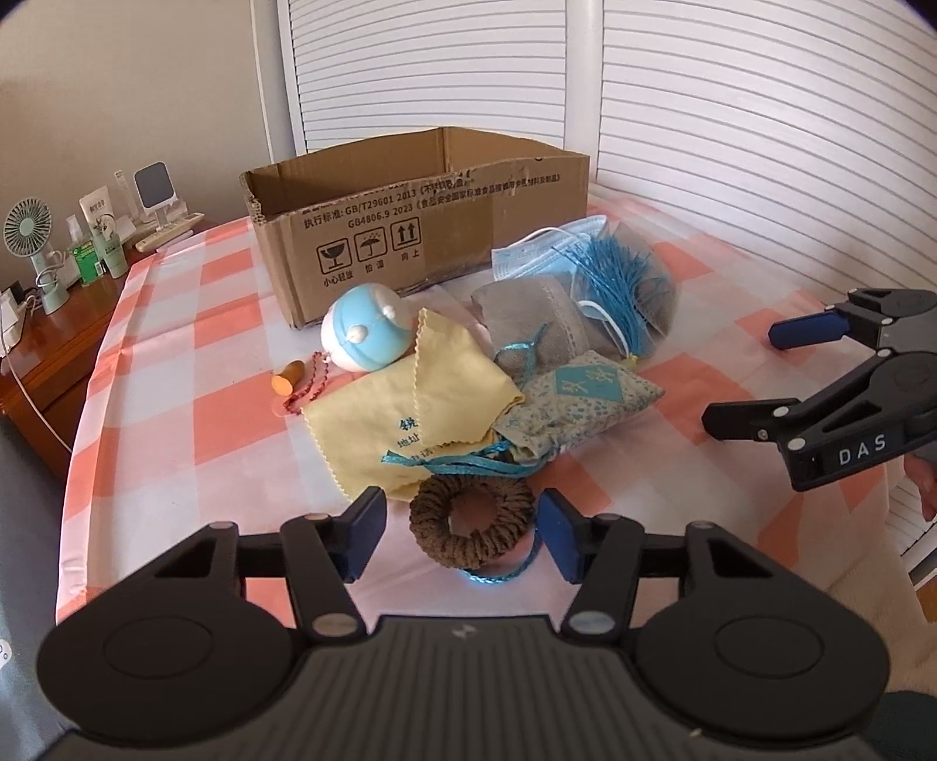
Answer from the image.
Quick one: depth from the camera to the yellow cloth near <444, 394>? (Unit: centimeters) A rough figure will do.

22 cm.

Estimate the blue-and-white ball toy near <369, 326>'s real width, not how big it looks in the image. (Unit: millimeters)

49 mm.

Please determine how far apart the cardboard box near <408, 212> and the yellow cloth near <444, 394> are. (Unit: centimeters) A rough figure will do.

12 cm.

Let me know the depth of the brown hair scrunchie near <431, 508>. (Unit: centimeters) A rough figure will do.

15 cm.

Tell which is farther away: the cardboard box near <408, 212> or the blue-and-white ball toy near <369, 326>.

The cardboard box.

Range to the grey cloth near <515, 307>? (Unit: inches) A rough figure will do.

10 in.

